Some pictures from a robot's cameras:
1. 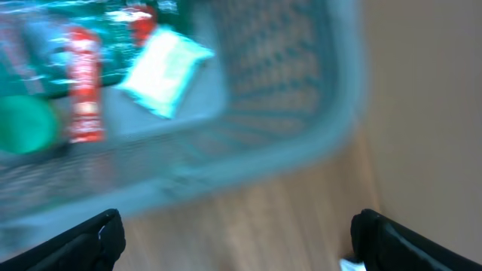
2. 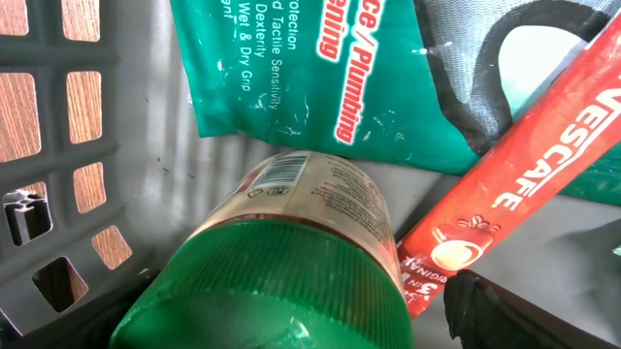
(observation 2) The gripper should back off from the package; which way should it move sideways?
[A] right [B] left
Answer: B
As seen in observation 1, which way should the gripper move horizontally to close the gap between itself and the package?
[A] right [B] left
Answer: B
